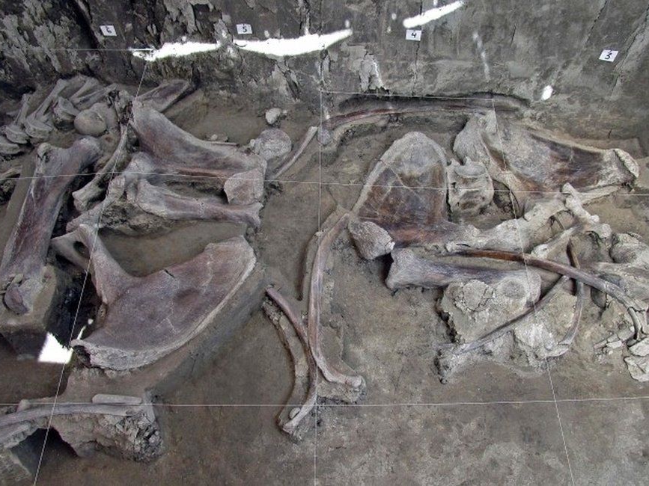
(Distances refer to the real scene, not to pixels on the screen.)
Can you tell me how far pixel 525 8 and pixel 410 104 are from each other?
1.20 meters

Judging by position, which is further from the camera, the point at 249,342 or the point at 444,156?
the point at 444,156

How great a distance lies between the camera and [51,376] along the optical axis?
3.48m

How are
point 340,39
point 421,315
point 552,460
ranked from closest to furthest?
point 552,460, point 421,315, point 340,39

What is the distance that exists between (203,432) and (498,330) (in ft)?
6.82

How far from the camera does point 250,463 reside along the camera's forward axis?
3.17m

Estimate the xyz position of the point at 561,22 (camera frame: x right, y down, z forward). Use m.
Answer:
(1.98, -1.85, 4.35)

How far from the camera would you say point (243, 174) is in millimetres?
4070

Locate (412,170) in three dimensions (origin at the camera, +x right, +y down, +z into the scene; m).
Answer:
(0.72, -0.60, 4.27)

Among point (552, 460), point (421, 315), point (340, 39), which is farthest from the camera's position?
point (340, 39)

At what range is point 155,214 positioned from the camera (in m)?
3.94

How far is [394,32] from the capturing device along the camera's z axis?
4493 millimetres

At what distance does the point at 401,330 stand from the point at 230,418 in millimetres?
1318

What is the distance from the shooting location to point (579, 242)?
413cm

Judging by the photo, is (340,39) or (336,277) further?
(340,39)

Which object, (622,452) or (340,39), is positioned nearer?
(622,452)

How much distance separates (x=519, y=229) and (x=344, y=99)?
2.00 meters

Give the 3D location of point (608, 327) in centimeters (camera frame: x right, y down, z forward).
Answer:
(203, 61, 372)

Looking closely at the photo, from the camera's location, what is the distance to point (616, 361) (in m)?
3.67

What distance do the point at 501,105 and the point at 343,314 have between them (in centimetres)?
257

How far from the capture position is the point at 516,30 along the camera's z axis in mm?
4415

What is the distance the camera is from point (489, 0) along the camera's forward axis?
4274mm

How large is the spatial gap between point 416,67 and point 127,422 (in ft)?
12.1
